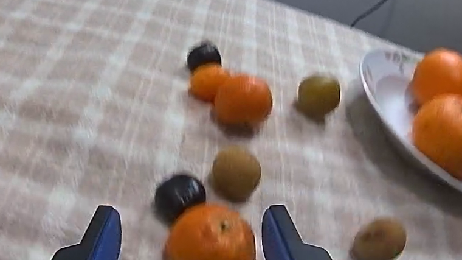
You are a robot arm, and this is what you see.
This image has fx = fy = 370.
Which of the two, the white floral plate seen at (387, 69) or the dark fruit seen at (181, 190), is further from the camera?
the white floral plate
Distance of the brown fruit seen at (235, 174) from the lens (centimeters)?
19.2cm
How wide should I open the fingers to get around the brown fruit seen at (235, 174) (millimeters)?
26mm
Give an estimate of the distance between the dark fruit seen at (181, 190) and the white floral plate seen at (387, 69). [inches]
9.9in
